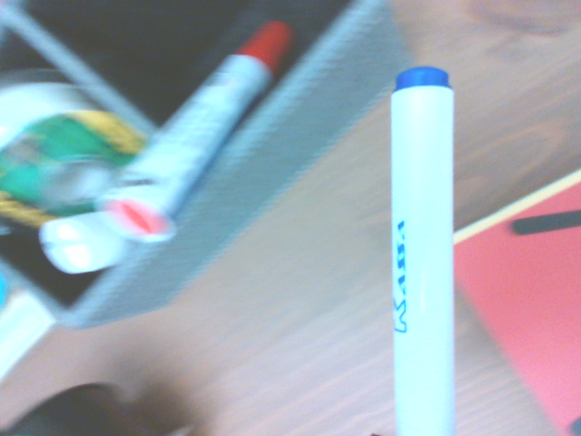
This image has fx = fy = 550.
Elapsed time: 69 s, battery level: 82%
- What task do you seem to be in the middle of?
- Probably handling or putting away markers
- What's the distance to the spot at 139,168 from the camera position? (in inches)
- I'd say 7 inches.
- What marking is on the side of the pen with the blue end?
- It has blue lettering running along its white barrel.
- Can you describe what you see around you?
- A white marker with a blue end stands out in front of a wooden surface. To the left is a grey compartmented box holding a white marker with red ends and some green, yellow and white items. A red flat object with a pale edge lies on the right, and something dark is in the lower left corner.
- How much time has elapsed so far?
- 69 seconds
